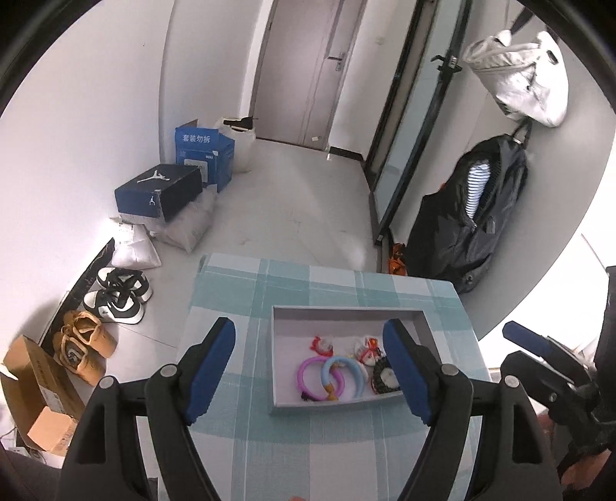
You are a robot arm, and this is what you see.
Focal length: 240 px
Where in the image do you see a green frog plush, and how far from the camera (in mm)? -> I don't see the green frog plush anywhere in the frame.
